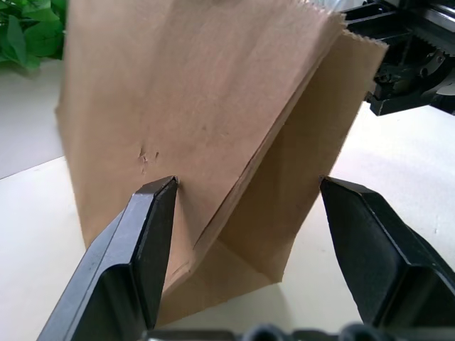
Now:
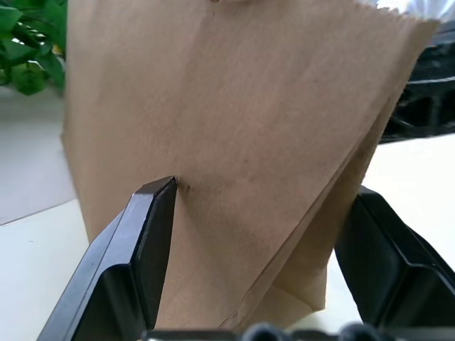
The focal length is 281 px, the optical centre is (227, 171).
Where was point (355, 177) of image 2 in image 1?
on the gripper
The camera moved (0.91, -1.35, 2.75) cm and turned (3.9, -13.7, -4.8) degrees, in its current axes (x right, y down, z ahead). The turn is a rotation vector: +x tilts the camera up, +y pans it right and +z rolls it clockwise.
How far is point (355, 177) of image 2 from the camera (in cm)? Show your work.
Same point in image 1: it moves with the camera, so can't triangulate
Estimated depth ≈ 7.0 cm
